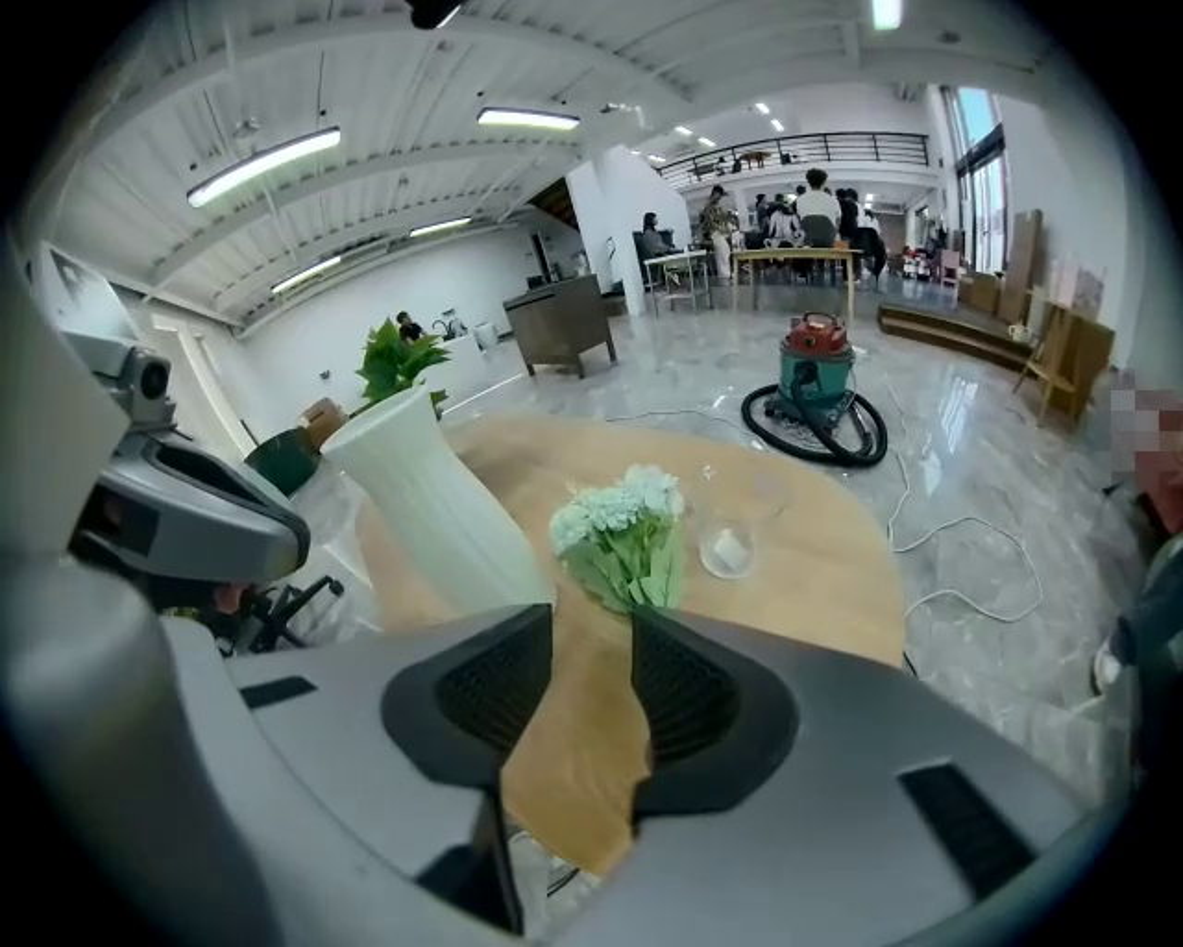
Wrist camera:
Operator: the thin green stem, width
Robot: 113 mm.
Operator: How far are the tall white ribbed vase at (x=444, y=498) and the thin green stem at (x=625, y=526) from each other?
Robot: 141 mm.
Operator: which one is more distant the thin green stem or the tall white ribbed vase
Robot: The thin green stem.
